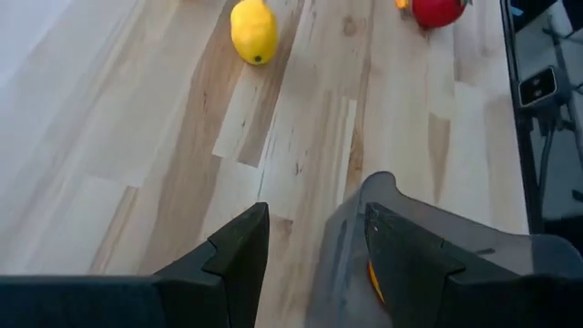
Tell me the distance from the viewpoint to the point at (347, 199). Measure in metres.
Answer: 0.281 m
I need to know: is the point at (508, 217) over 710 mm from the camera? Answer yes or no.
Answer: no
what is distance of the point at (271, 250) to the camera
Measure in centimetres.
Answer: 25.4 cm
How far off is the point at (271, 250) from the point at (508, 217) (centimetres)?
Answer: 27.6 cm
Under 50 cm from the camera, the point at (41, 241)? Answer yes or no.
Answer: yes
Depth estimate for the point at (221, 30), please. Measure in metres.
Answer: 0.321 m
